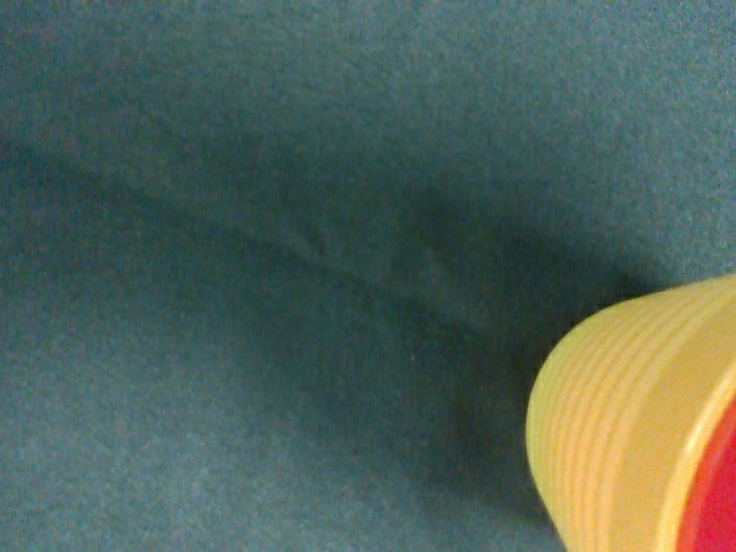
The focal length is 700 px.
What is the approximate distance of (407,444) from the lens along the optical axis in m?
0.16

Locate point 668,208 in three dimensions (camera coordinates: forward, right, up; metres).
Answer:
(0.158, 0.067, 0.015)

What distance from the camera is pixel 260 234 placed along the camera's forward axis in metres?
0.16

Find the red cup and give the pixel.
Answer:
(714, 506)

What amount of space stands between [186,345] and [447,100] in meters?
0.08

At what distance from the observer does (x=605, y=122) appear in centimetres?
15.8

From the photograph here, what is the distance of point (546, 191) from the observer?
158 mm

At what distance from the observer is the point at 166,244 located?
16.0 centimetres

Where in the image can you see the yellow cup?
(621, 424)

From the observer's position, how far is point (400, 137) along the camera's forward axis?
0.523 feet

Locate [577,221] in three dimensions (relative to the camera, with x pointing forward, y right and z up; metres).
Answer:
(0.158, 0.047, 0.013)

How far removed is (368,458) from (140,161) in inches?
3.35

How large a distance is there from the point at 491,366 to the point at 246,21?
0.316 feet

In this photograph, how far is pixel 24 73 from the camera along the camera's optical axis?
0.528 feet

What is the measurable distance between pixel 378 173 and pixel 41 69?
0.264ft

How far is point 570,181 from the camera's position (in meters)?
0.16
